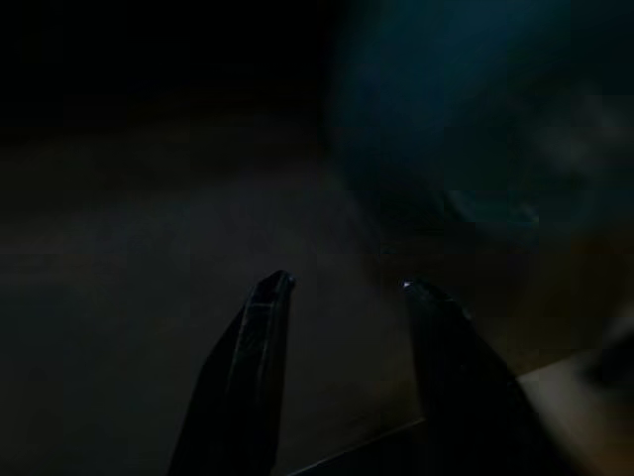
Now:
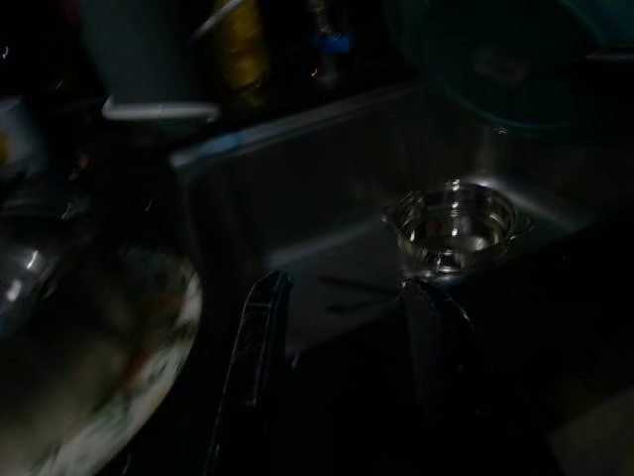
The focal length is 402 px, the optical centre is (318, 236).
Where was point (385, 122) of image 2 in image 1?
out of view
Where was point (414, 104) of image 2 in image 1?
out of view
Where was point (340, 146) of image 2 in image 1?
out of view
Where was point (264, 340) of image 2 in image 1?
on the gripper
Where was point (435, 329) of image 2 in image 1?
on the gripper
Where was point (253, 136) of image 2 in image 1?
out of view
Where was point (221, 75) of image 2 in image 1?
out of view
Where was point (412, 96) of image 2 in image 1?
out of view
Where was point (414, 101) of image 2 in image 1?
out of view
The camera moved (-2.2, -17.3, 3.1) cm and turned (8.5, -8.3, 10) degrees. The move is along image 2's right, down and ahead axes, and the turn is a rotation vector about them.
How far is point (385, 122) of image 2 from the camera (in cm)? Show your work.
Match in image 1: out of view, so can't triangulate
Depth ≈ 55.2 cm
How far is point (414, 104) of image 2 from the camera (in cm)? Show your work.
Match in image 1: out of view, so can't triangulate
Depth ≈ 55.5 cm
